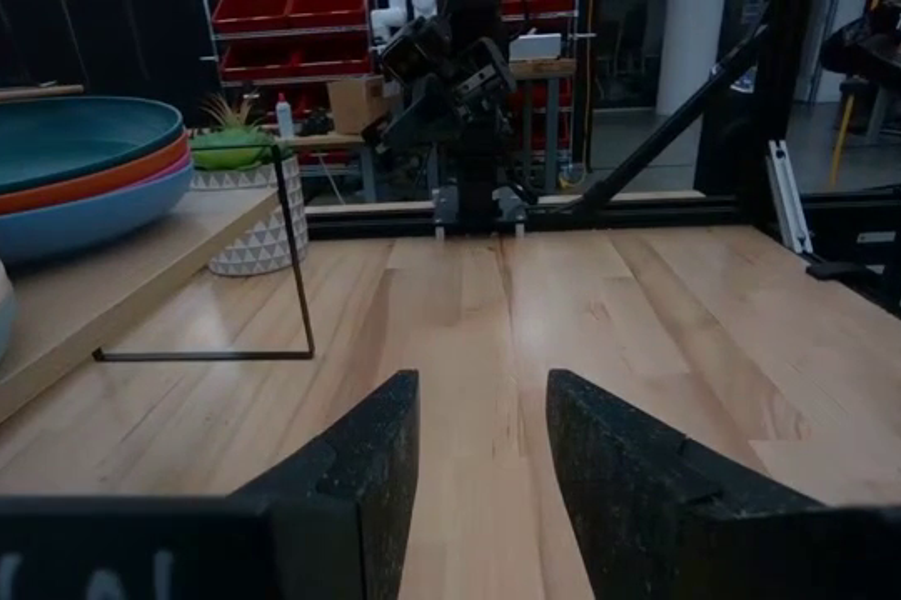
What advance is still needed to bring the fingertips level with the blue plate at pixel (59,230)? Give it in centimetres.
15.1
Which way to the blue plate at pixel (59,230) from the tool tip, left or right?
left
